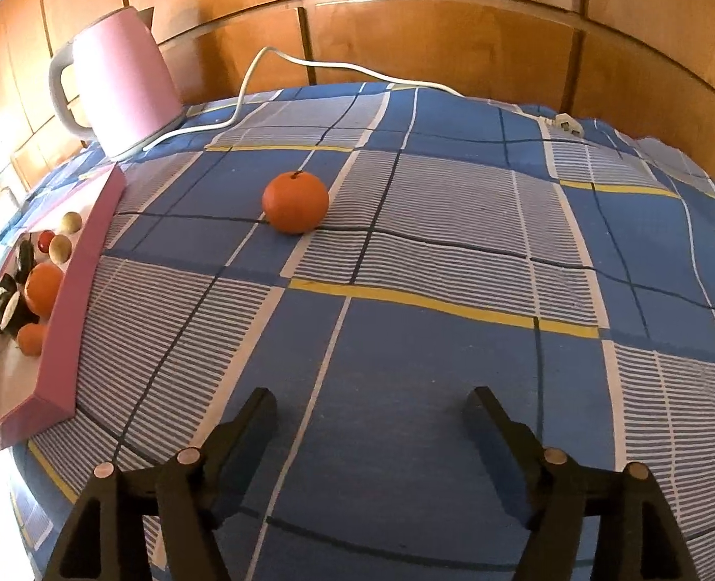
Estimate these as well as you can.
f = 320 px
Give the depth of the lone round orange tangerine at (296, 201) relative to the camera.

Around 17.0cm.

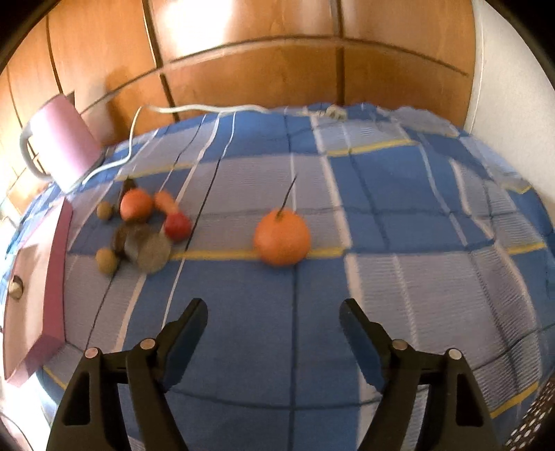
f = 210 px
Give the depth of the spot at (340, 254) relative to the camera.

Around 15.6cm.

